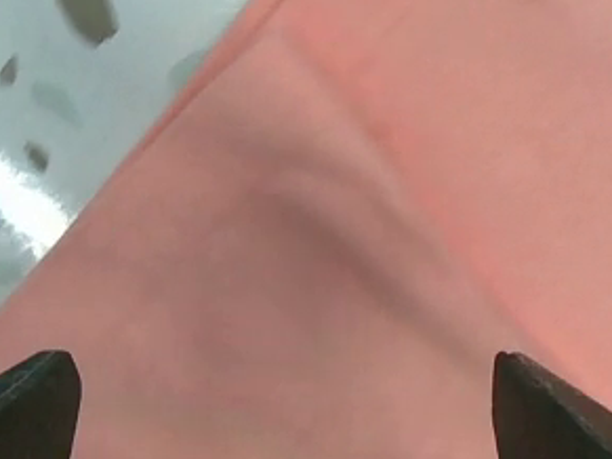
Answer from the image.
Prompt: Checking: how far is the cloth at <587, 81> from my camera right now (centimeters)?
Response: around 20.9 centimeters

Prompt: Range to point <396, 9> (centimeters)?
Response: around 20.5 centimeters

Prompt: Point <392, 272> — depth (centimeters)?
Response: around 21.4 centimeters

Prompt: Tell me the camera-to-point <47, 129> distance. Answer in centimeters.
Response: around 20.5 centimeters

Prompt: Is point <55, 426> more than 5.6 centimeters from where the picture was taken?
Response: yes

